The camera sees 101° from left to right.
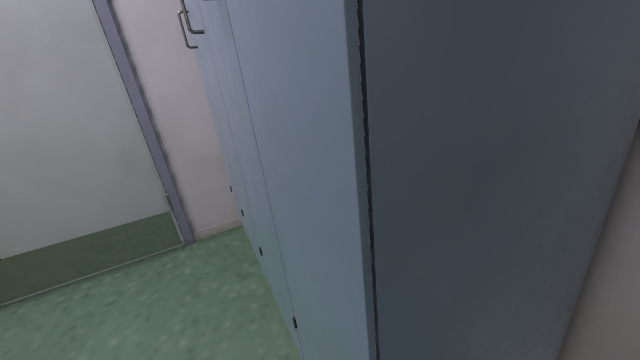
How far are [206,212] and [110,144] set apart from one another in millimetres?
607

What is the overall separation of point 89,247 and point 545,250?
1.889 metres

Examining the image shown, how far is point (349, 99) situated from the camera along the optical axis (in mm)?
178

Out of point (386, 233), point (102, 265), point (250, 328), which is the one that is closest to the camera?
point (386, 233)

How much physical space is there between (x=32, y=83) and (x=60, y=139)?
24.7 centimetres

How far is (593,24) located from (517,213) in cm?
21.0

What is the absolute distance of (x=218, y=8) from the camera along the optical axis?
19.00 inches

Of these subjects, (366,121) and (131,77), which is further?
(131,77)

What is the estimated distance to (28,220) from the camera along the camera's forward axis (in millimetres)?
1275

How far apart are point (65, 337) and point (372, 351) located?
1481mm

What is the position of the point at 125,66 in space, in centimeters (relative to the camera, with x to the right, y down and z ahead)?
(-91.7, -53.5, 125.2)

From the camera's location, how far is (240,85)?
49.4 centimetres

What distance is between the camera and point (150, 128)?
53.95 inches

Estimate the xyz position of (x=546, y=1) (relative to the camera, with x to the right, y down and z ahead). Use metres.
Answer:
(0.196, -0.155, 0.230)

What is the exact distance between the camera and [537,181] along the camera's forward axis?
0.320 m

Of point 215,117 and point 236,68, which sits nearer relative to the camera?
point 236,68

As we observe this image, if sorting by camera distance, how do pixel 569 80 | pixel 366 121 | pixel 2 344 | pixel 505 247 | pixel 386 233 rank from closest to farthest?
pixel 366 121 → pixel 386 233 → pixel 569 80 → pixel 505 247 → pixel 2 344

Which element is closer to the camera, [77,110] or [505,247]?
[505,247]

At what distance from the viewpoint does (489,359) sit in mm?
429

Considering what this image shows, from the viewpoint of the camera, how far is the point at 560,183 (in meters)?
0.349

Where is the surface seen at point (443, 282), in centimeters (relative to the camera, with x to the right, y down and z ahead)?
(13.7, 11.4, 29.5)

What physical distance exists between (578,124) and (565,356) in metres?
0.599

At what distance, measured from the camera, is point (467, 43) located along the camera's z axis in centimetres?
20.5
